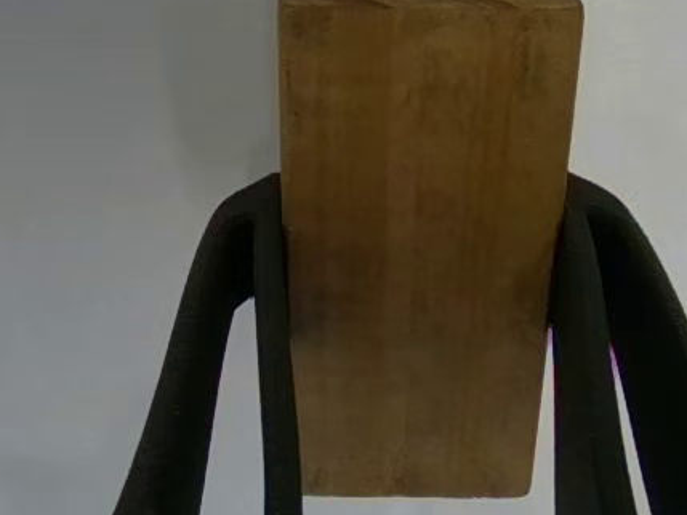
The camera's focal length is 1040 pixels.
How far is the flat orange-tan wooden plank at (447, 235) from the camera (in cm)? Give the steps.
True size ≈ 3.3 cm
Opposite edges: (288, 234), (553, 237)
Apparent size = √((553 − 288)² + (237 − 234)²) = 265 px
Depth = focal length × true size ÷ apparent size = 1040 × 3.3 ÷ 265 = 13.0 cm
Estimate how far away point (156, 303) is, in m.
0.213
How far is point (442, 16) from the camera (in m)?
0.116
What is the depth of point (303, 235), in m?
0.129
